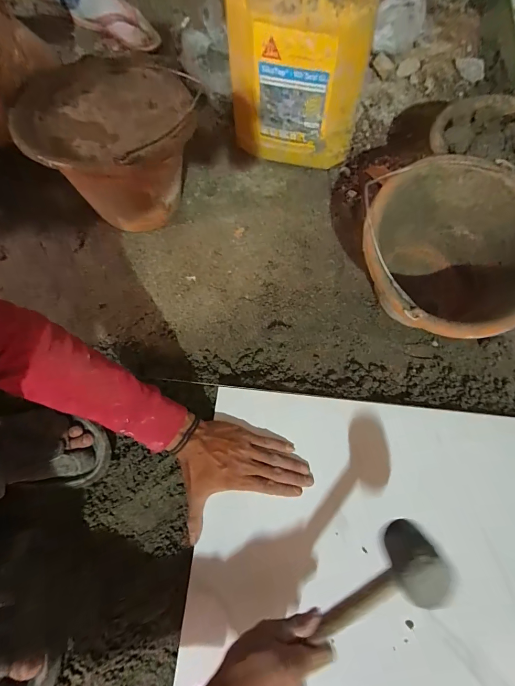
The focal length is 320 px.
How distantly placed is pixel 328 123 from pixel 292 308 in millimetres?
346

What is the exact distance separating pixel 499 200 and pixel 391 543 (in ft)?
1.62

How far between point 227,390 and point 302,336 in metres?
0.16

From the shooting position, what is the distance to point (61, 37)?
856mm

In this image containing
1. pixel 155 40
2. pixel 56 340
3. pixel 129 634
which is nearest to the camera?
pixel 56 340

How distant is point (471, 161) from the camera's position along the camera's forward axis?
443 millimetres

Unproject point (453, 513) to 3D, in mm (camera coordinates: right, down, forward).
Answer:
(294, 257, 440)

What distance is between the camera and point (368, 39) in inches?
19.92

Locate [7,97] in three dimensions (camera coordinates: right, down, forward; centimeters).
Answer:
(-37.8, -37.0, 55.1)

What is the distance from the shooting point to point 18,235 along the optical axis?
64.9 cm

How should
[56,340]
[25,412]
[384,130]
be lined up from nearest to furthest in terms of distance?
[56,340], [25,412], [384,130]

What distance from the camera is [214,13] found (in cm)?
98.1

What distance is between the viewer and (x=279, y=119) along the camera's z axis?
63.8 centimetres

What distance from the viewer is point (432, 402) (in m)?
0.51

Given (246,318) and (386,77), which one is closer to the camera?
(246,318)

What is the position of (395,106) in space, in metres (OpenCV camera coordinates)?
(0.326, -0.545, 0.778)

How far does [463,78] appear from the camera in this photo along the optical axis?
80.6 centimetres

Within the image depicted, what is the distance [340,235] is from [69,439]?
57.9 centimetres

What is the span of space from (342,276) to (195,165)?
0.39 m

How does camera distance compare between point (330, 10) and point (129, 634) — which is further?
point (330, 10)

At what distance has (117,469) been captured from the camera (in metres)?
0.45

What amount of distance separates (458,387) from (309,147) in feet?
1.76

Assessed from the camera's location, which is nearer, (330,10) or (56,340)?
(56,340)
